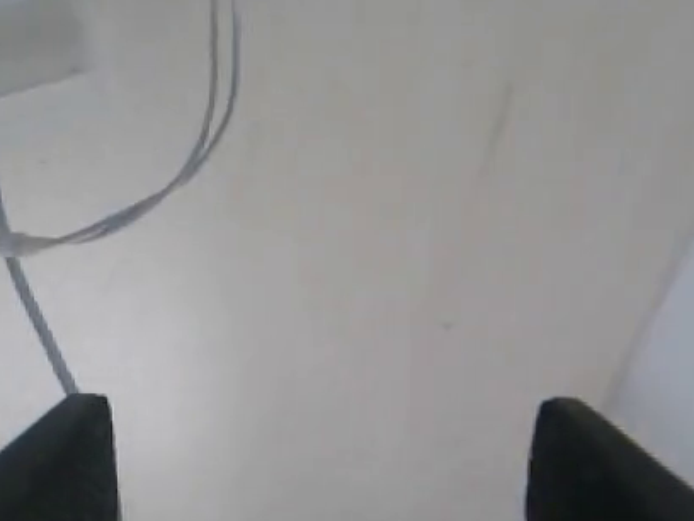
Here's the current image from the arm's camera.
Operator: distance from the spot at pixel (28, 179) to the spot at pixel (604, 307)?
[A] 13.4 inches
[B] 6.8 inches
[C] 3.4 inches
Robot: [A] 13.4 inches
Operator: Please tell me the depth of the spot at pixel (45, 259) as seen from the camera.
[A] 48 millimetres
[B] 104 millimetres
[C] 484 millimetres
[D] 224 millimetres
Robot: [D] 224 millimetres
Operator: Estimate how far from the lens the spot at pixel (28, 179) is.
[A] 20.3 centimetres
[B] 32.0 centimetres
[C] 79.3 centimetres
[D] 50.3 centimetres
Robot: [A] 20.3 centimetres
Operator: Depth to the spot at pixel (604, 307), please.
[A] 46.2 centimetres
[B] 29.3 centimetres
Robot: [A] 46.2 centimetres
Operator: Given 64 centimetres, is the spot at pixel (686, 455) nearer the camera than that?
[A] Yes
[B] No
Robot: [A] Yes
